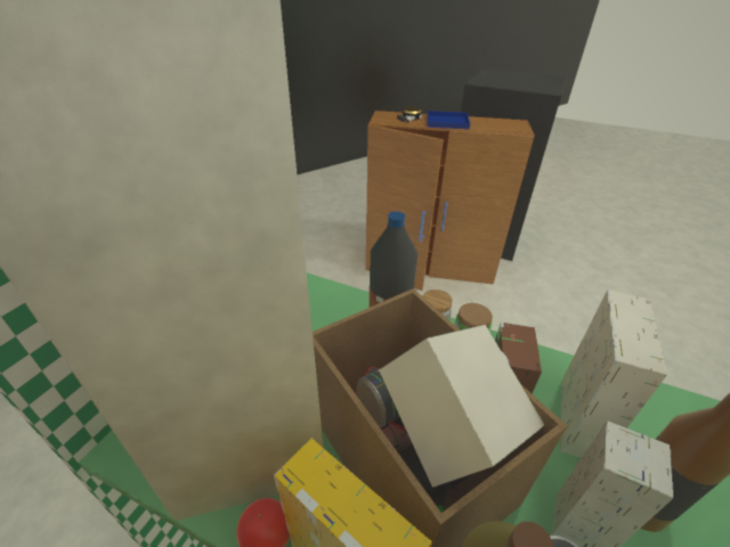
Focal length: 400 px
Which one is closer to the lens, pixel (x=288, y=11) or the box located at (x=614, y=489), in this image?
(A) the box located at (x=614, y=489) (B) pixel (x=288, y=11)
A
Tell me whether pixel (x=600, y=543) is closer to the camera than pixel (x=170, y=62).
(A) No (B) Yes
A
is pixel (x=583, y=269) further away than 360 centimeters from cam
(A) No (B) Yes
A
What depth does the camera see pixel (x=323, y=385) at?
(A) 113.5 centimeters (B) 60.8 centimeters
B
camera distance: pixel (x=460, y=272) less than pixel (x=570, y=378)?
(A) Yes (B) No
B
